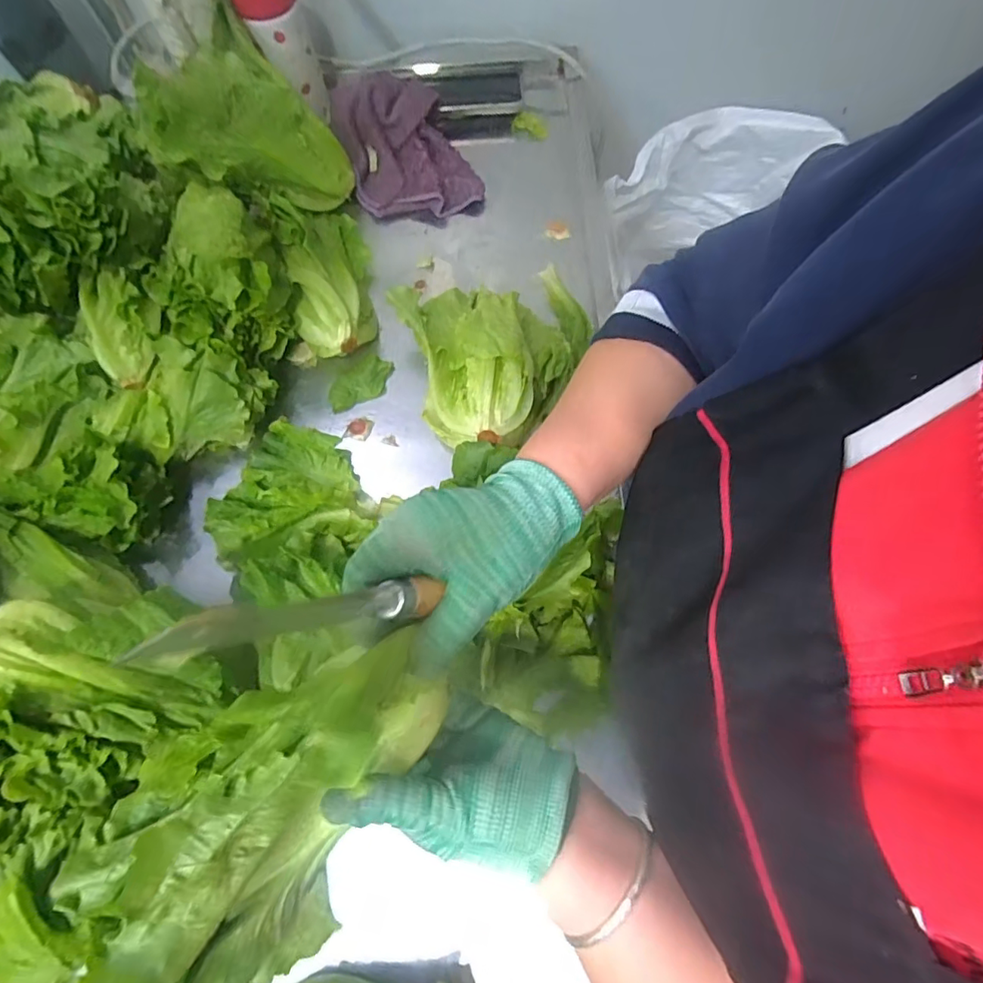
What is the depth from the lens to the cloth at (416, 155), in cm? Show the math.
Edges: (337, 81), (481, 206)
Physical span across the line of sight: about 20.9 cm
Span in the image = sqrt((481 - 337)^2 + (206 - 81)^2) = 191 px
Focal length: about 540 px
Distance = focal length * physical span / span in the image = 540 * 20.9 / 191 = 59.1 cm
